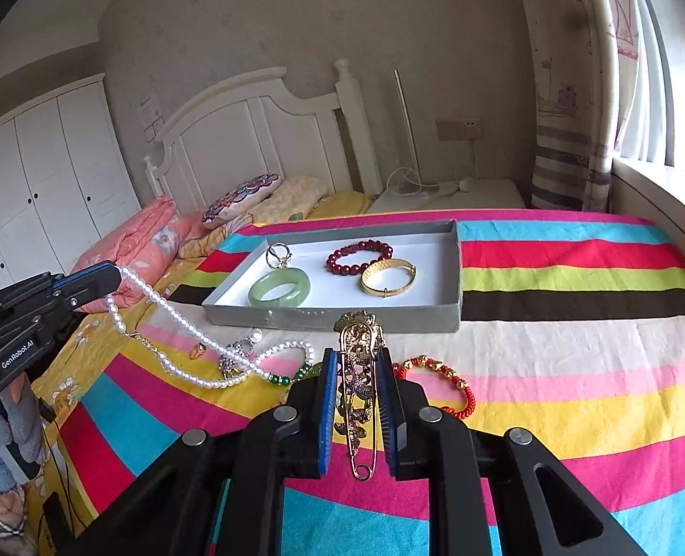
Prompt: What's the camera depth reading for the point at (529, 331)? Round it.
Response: 21 cm

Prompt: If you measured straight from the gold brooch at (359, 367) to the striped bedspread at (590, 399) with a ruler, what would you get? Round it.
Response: 18 cm

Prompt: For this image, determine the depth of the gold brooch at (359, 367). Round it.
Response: 11 cm

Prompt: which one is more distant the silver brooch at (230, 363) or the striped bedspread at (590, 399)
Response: The silver brooch

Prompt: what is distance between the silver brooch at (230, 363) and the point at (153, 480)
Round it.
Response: 24 cm

